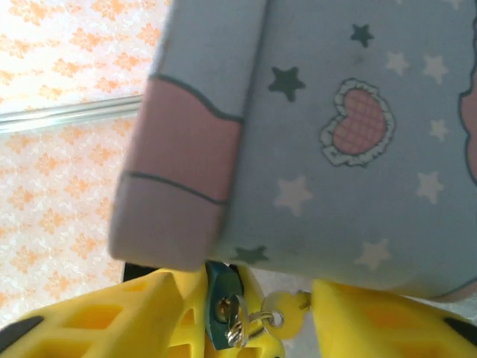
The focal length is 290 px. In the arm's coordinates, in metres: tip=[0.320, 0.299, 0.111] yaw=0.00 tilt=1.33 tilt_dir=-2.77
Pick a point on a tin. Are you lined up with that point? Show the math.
Tin: at (335, 149)
Spot straight below the gripper: (242, 286)
Gap right in the picture ≈ 0.002 m
Gap up in the picture ≈ 0.056 m
Picture right, in the arm's axes = (cos(yaw), sin(yaw)) = (cos(0.00), sin(0.00)) = (1.000, 0.000)
Picture up, in the arm's axes = (-sin(yaw), cos(yaw)) = (0.000, 1.000)
Move = gap right × picture right + gap up × picture up = 0.002 × (1.000, 0.000) + 0.056 × (0.000, 1.000) = (0.002, 0.056) m
New position = tip + move = (0.320, 0.299) + (0.002, 0.056) = (0.322, 0.355) m
Distance to move = √(0.002² + 0.056²) = 0.056 m
Lined up (within 0.02 m)? 0.056 ≥ 0.02, so no
